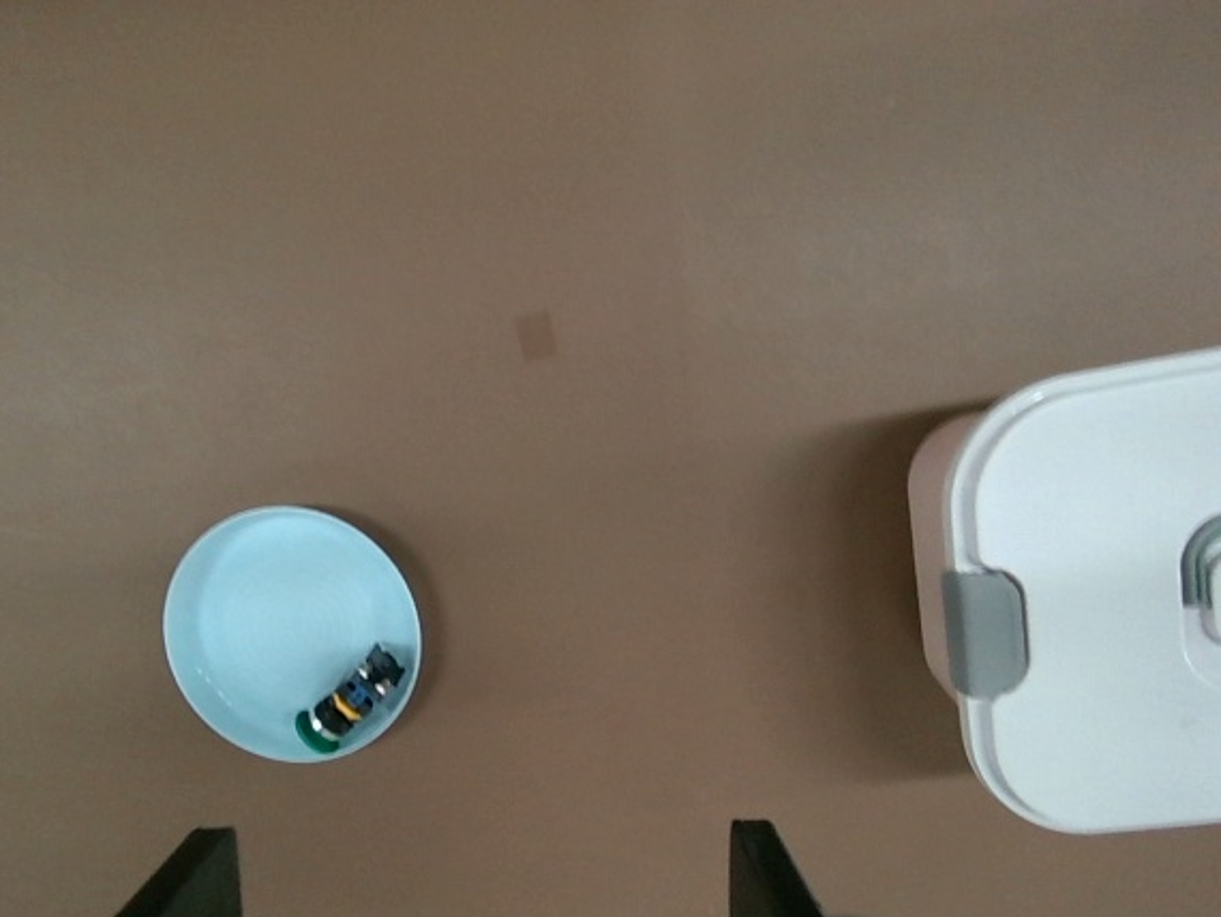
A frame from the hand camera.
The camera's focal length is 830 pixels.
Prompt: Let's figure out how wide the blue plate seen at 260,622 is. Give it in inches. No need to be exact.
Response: 7 in or so.

